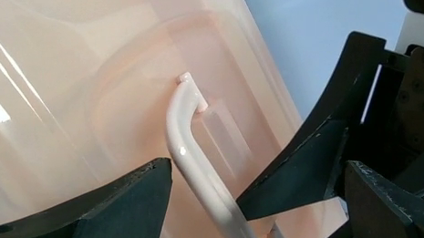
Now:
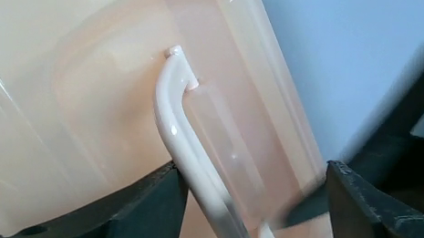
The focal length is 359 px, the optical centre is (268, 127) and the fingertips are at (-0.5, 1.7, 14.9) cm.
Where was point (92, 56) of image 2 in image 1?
[118, 85]
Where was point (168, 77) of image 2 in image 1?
[178, 100]
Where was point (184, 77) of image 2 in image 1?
[194, 99]
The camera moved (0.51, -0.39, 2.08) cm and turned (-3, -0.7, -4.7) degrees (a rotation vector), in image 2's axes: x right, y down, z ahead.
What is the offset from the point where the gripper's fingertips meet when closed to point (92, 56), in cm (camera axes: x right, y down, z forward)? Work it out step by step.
Match in image 1: (118, 85)
Lens distortion: small
Without the rotation = (118, 85) rotated by (3, 0.7, 4.7) degrees = (127, 54)
Parallax in x = 127 - 92 = 35 px
Pixels from centre = 127 - 268 = -141 px
Depth = (focal length · move right - pixels from centre · move ahead) / parallax = (359 · 0.51 - (-141) · 2.08) / 35 = (183.09 - (-293.28)) / 35 = 476.37 / 35 = 13.6 cm
Right of the camera = (x - centre x) · depth / focal length = (92 - 268) · 13.6 / 359 = -6.7 cm
Down from the camera = (y - centre y) · depth / focal length = (56 - 127) · 13.6 / 359 = -2.7 cm
From the fingertips = (right, down, depth) - fingertips = (-6.7, -2.7, 13.6) - (-0.5, 1.7, 14.9) = (-6.2, -4.4, -1.3) cm
Between the fingers? no
